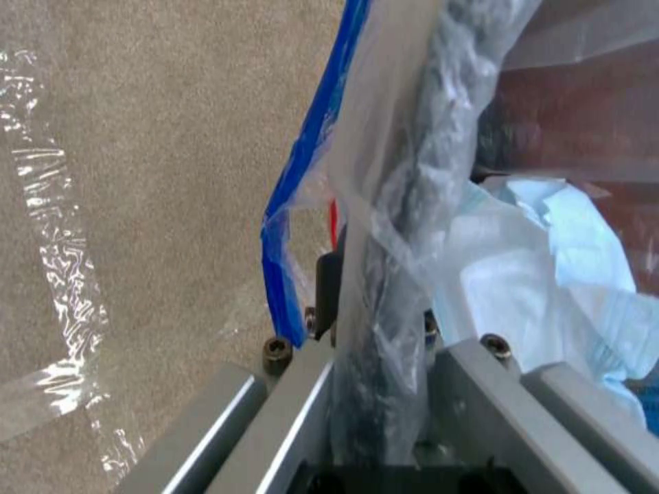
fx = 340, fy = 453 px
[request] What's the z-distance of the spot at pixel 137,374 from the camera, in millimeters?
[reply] 386
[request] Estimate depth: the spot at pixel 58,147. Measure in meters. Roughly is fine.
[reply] 0.36
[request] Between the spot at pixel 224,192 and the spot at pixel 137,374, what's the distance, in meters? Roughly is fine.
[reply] 0.19
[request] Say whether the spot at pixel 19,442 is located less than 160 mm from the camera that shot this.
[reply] nope
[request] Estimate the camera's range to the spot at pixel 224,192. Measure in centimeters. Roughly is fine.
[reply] 42
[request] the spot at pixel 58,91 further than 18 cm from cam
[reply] yep
